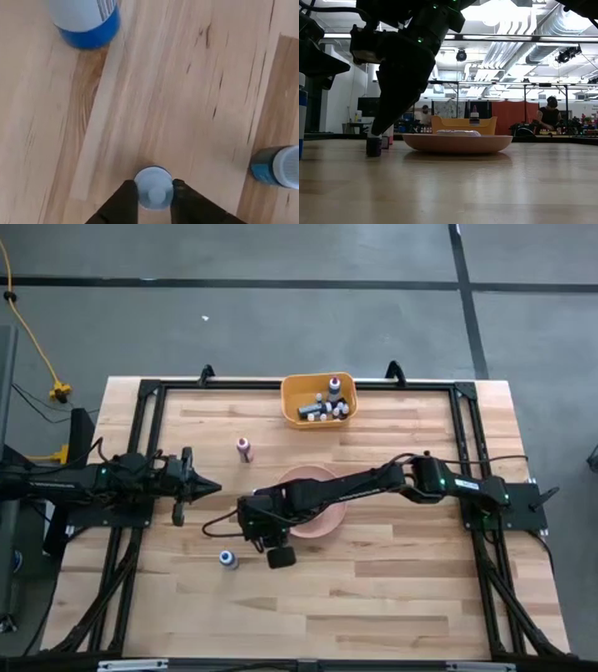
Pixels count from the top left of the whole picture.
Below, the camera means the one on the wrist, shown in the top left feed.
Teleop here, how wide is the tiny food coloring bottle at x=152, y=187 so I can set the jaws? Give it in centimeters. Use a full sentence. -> From the image, the width of the tiny food coloring bottle at x=152, y=187 is estimated at 1.3 centimeters.
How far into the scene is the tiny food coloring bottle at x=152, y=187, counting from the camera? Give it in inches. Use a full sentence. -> From the viewpoint of this photo, the tiny food coloring bottle at x=152, y=187 is 3.6 inches away.
